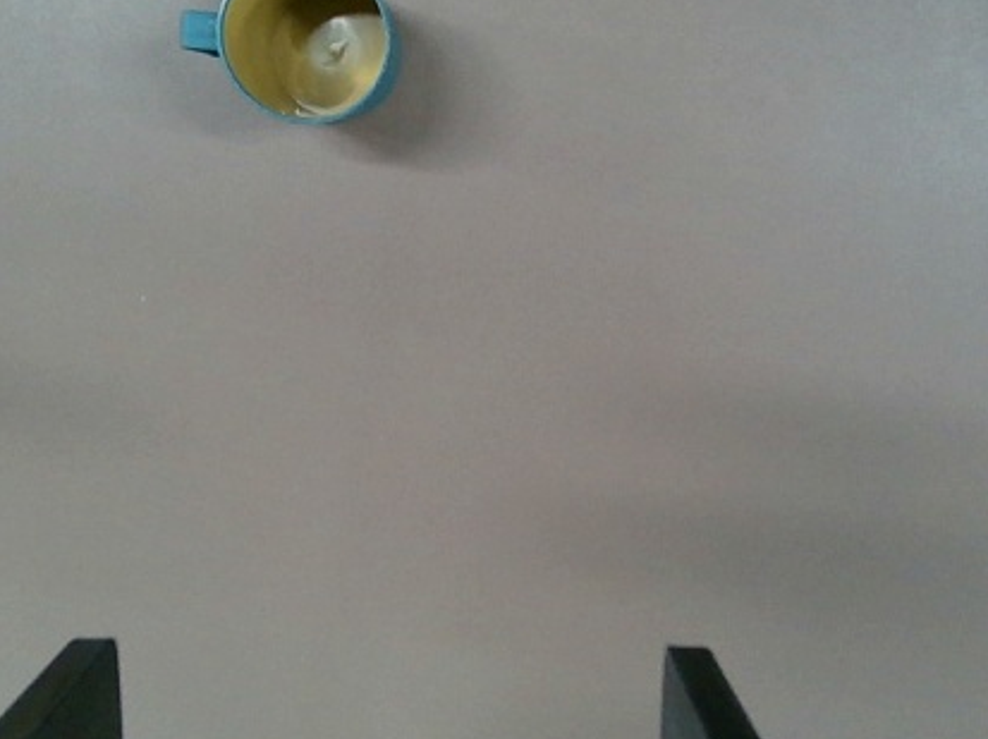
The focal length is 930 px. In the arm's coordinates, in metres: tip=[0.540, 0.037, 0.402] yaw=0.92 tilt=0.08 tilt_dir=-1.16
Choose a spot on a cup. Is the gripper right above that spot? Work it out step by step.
Cup: at (307, 37)
Where the gripper would land: (462, 305)
Offset right in the picture ≈ -0.087 m
Offset up in the picture ≈ 0.156 m
Picture right, in the arm's axes = (cos(yaw), sin(yaw)) = (cos(0.92), sin(0.92)) = (0.606, 0.796)
Picture up, in the arm's axes = (-sin(yaw), cos(yaw)) = (-0.796, 0.606)
Move = offset right * picture right + offset up * picture up = -0.087 * (0.606, 0.796) + 0.156 * (-0.796, 0.606) = (-0.177, 0.025) m
New position = tip + move = (0.540, 0.037) + (-0.177, 0.025) = (0.363, 0.062) m
Distance to move = sqrt((-0.177)^2 + 0.025^2) = 0.179 m
Lined up (within 0.02 m)? 0.179 >= 0.02, so no
